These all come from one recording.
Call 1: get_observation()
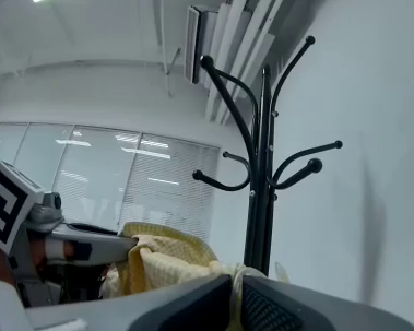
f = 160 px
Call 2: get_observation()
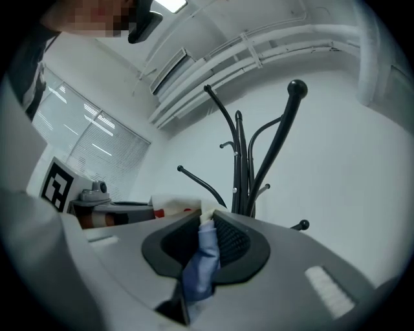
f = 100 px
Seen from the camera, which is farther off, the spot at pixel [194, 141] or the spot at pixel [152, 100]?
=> The spot at pixel [152, 100].
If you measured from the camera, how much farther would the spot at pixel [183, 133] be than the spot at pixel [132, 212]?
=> Around 1.55 metres.
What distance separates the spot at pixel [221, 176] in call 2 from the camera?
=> Around 0.73 metres.
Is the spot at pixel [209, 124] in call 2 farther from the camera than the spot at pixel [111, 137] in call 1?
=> No.
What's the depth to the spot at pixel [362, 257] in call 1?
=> Around 0.30 metres.
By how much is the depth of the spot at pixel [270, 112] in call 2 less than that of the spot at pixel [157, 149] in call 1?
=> 1.50 metres.
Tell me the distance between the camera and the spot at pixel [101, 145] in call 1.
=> Around 2.20 metres.
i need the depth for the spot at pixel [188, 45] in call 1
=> Around 1.62 metres.
